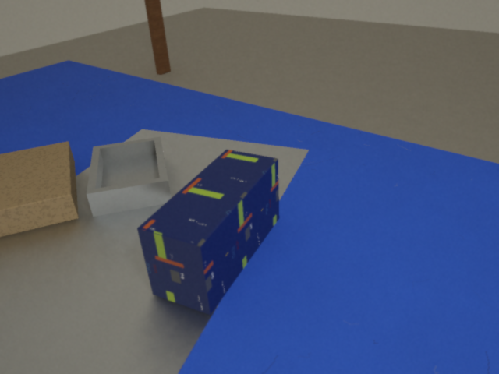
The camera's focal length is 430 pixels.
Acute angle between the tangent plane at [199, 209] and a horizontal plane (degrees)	0
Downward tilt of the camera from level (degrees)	32
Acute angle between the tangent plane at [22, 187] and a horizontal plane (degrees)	0
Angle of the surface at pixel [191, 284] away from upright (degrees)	0
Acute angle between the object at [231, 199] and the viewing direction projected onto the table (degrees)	28
